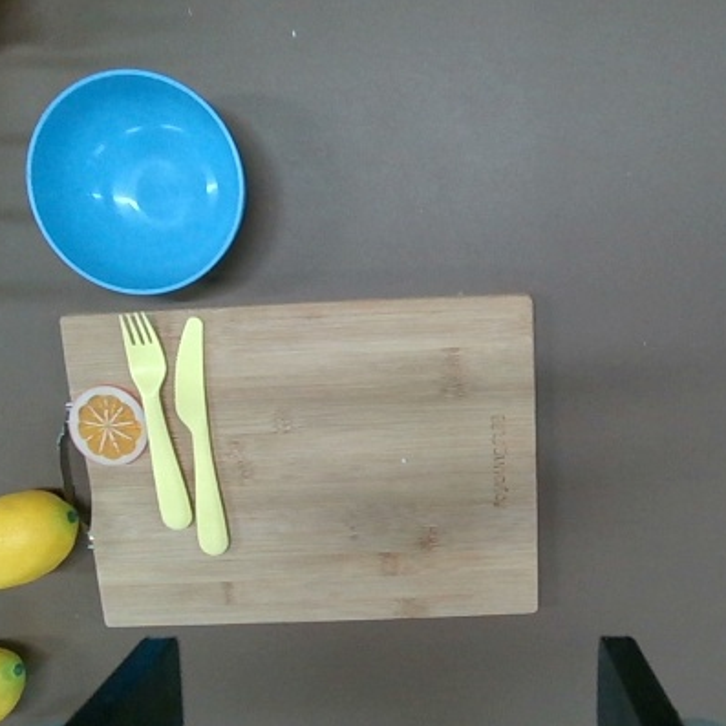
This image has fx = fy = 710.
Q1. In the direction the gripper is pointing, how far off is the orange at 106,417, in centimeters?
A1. Around 33.6 cm

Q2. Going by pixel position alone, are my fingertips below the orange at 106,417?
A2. Yes

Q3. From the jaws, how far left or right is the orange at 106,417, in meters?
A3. Left 0.222 m

